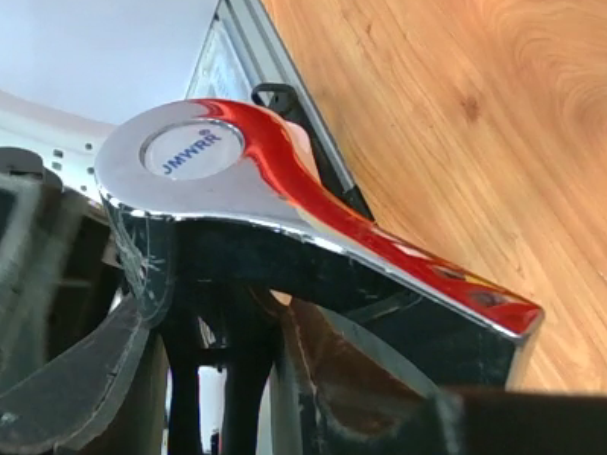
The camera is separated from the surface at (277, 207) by 8.5 centimetres.
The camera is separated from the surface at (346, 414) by 7.0 centimetres.
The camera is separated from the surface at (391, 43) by 47.5 centimetres.
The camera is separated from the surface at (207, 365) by 9.7 centimetres.
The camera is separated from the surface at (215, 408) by 9.6 centimetres.
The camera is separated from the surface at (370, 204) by 49.4 centimetres.
